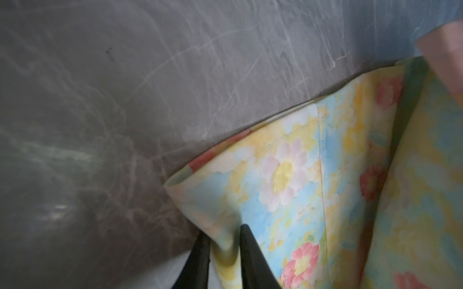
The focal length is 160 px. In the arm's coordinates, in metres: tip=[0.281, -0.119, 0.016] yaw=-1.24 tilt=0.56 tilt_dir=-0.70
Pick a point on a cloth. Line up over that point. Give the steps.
Cloth: pixel (296, 178)
Spot straight below the gripper: (224, 235)
Offset right in the image ≈ 0.065 m
Offset up in the image ≈ 0.019 m
Image right, in the arm's axes = (cos(yaw), sin(yaw)) = (cos(-1.24), sin(-1.24)) = (0.325, -0.946)
Image up, in the arm's axes = (-sin(yaw), cos(yaw)) = (0.946, 0.325)
Move = offset right * image right + offset up * image up = 0.065 * (0.325, -0.946) + 0.019 * (0.946, 0.325) = (0.039, -0.055) m
New position = tip + move = (0.281, -0.119) + (0.039, -0.055) = (0.320, -0.174) m
Distance to move = sqrt(0.039^2 + (-0.055)^2) = 0.067 m
Lined up before the move (within 0.02 m)? 0.067 >= 0.02, so no
